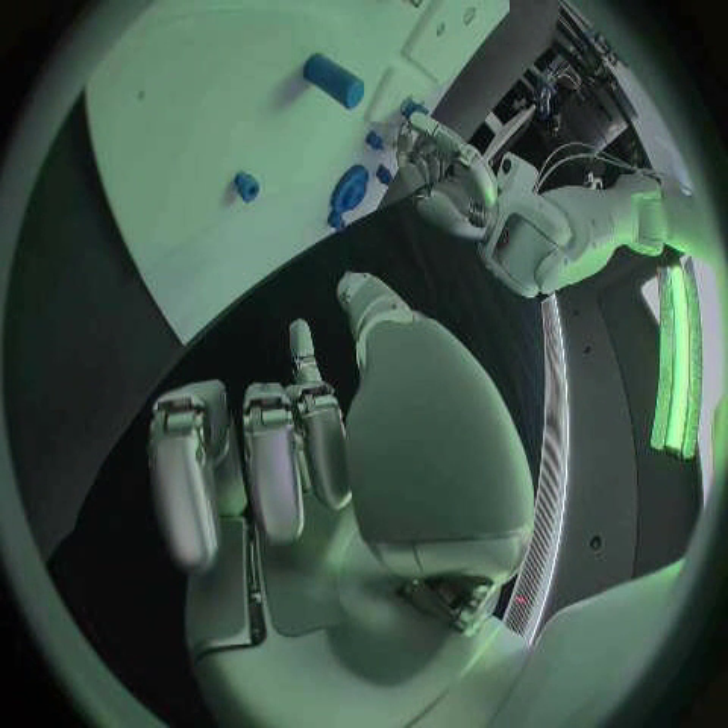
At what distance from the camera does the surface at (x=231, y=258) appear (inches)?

About 6.5 in

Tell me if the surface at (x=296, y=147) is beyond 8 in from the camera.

No

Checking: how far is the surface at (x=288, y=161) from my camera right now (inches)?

About 5.2 in

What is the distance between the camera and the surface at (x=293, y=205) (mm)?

About 187 mm

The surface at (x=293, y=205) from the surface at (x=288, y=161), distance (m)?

About 0.057 m

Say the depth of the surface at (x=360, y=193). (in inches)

About 9.6 in

